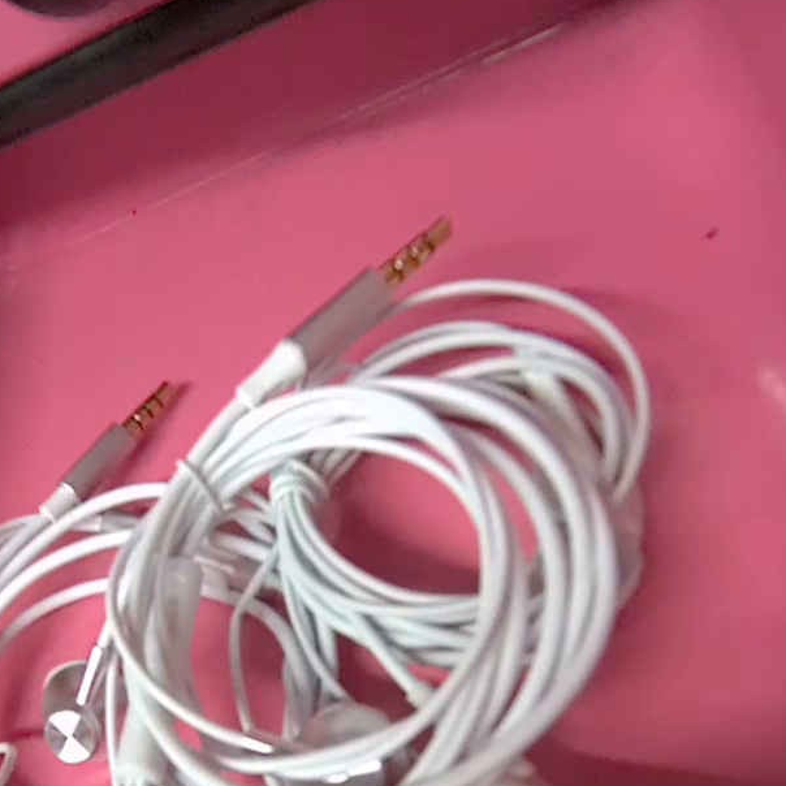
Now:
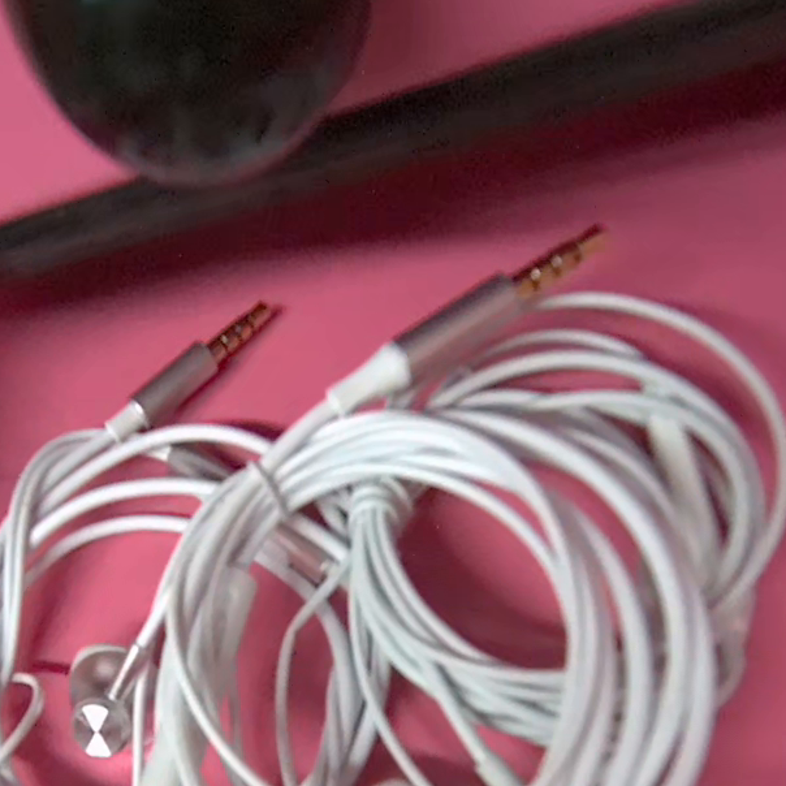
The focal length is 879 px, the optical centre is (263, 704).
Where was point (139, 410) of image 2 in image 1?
moved
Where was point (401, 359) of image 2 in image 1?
moved
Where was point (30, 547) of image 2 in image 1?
moved
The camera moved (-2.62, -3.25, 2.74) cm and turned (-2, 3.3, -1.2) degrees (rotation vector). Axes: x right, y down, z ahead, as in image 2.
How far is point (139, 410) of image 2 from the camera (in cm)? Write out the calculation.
In image 1: it moved, so can't triangulate
Depth by eye ≈ 14.8 cm
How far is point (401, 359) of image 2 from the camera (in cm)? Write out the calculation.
In image 1: it moved, so can't triangulate
Depth by eye ≈ 11.5 cm
